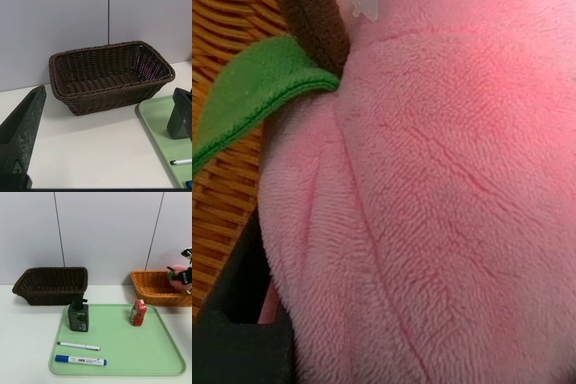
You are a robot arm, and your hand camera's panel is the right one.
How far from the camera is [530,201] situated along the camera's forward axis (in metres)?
0.074

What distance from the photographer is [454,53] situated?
3.17 inches

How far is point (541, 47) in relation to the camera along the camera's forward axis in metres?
0.082

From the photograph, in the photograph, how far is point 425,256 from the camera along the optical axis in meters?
0.074

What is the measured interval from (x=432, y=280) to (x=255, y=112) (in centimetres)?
4.3

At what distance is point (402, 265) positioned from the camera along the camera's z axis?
0.075m

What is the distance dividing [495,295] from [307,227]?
30 millimetres

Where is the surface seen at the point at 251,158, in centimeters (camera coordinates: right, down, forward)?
(-5.2, -1.3, 20.6)

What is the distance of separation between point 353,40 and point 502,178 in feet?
0.123

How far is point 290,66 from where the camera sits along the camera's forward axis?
95 mm

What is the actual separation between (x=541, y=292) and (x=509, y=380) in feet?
0.043

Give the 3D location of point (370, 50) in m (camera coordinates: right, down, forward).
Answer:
(-0.002, -0.023, 0.088)

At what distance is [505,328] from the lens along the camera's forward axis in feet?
0.245

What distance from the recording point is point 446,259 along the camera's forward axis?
0.074 m

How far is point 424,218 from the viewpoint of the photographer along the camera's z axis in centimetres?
7.5

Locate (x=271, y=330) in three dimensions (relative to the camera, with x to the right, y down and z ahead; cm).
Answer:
(-1.8, 2.2, 8.4)

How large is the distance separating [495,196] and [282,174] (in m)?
0.035

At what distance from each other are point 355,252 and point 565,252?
3.0cm
